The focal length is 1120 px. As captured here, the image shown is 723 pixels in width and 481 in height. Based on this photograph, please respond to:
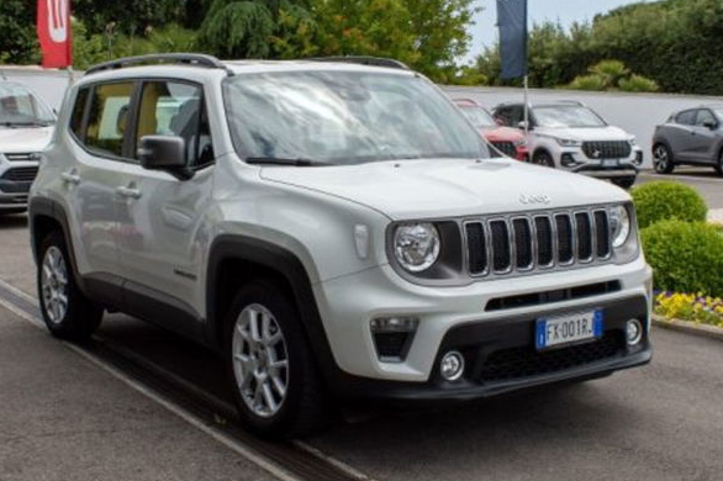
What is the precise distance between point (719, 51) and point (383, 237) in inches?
1551

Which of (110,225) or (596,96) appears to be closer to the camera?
(110,225)

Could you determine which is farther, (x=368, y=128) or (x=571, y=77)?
(x=571, y=77)

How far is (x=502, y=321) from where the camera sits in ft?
15.8

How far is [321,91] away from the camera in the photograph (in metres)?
6.11

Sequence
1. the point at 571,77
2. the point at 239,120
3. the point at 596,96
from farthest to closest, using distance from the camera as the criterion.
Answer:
the point at 571,77, the point at 596,96, the point at 239,120

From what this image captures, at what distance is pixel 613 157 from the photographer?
67.0 feet

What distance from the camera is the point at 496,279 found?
4898 millimetres

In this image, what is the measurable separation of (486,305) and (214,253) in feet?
4.73

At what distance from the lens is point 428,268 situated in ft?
15.7

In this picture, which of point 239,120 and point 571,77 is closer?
point 239,120

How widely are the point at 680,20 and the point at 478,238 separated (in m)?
40.1

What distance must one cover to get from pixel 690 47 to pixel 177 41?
1933cm

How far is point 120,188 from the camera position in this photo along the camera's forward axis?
6464mm

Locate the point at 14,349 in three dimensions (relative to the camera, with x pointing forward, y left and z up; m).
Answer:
(7.37, 2.31, -0.73)

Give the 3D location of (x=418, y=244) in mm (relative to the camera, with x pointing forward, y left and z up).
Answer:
(4791, -246, -19)

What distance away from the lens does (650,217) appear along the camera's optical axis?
11.3 m

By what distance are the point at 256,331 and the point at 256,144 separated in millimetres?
1011

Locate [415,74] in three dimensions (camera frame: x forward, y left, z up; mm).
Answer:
(6648, -319, 987)

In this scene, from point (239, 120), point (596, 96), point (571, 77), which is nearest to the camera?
point (239, 120)

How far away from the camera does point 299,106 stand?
19.5ft

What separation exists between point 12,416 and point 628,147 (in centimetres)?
1646

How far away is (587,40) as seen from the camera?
149ft
